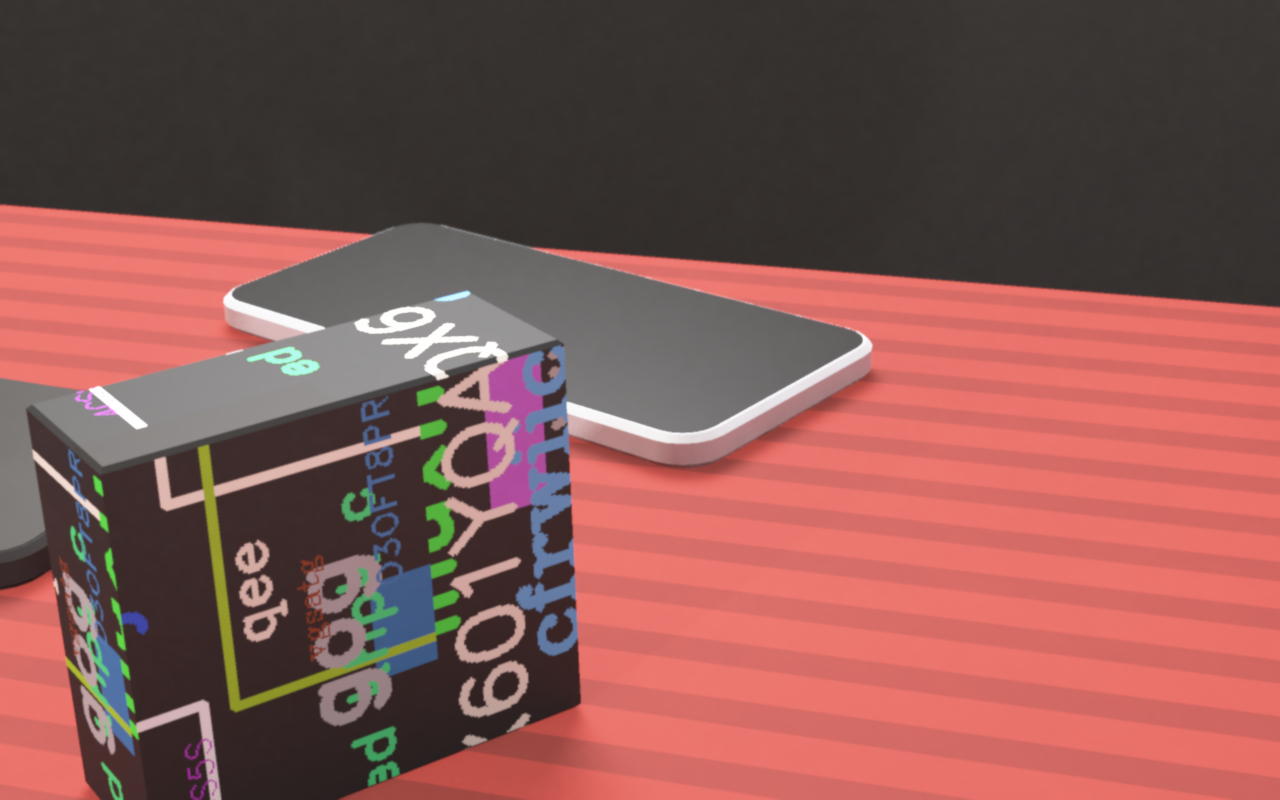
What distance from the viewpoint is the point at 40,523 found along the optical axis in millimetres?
418

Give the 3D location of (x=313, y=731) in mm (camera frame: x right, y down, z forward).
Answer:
(-52, 52, 333)

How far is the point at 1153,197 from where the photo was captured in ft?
2.863

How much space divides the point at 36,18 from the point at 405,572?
747mm

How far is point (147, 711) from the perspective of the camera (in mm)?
314

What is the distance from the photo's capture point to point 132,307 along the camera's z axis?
1.812 ft

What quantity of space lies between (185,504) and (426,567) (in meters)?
0.045

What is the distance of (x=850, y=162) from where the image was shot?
0.908 metres

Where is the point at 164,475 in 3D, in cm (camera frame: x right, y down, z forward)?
(-6.8, 1.1, 30.3)

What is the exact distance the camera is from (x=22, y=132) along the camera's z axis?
1.033m

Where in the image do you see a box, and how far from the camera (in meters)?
(314, 556), 0.323 meters

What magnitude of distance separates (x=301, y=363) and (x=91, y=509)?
4.3 centimetres

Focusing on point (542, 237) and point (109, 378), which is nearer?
point (109, 378)

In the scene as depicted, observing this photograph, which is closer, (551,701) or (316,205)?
(551,701)

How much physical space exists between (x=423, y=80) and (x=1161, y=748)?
0.666 metres

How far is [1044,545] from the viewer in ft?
1.360

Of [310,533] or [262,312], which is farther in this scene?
[262,312]

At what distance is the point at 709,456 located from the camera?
0.451 meters
